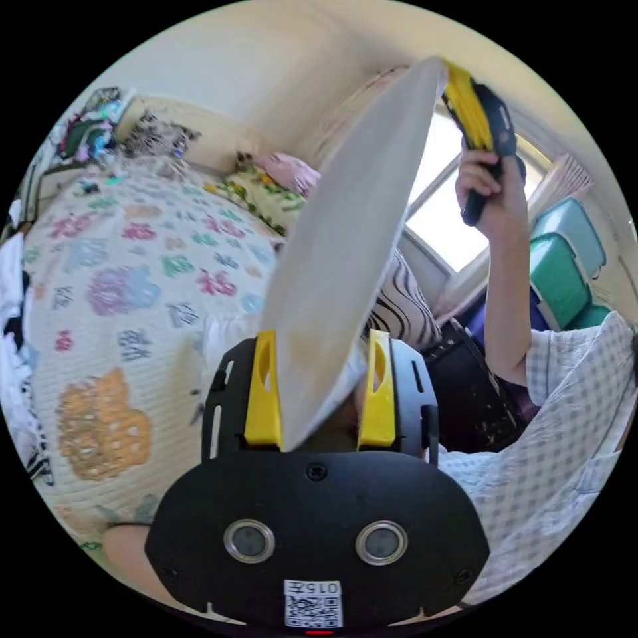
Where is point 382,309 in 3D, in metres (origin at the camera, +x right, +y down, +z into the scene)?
(0.313, -0.084, 0.936)

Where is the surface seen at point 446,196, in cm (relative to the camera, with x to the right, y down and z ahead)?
(127.8, -132.9, 138.1)

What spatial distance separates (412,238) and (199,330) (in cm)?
182.1

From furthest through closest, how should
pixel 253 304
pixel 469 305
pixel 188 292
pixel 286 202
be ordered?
1. pixel 286 202
2. pixel 469 305
3. pixel 253 304
4. pixel 188 292

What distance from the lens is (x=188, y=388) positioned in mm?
323

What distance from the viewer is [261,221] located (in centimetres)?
129.5

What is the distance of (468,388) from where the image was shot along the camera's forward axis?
70.7 centimetres

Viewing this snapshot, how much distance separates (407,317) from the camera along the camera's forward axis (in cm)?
88.5

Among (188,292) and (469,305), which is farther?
(469,305)

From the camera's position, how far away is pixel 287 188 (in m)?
1.36

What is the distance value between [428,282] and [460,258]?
19.41 inches

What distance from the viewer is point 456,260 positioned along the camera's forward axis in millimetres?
1418

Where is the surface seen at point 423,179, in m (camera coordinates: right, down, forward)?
(1.090, -1.565, 1.451)

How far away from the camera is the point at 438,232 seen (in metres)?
1.49

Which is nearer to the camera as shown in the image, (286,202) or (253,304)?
(253,304)

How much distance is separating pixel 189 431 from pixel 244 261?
0.70 meters

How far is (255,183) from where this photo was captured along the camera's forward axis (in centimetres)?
135.9

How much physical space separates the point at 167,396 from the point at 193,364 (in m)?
0.10

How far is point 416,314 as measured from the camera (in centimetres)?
89.2

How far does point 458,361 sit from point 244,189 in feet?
6.59

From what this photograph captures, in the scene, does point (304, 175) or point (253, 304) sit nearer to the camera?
point (253, 304)

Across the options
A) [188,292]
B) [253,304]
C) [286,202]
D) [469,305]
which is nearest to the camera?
[188,292]

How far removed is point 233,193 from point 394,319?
1606 millimetres
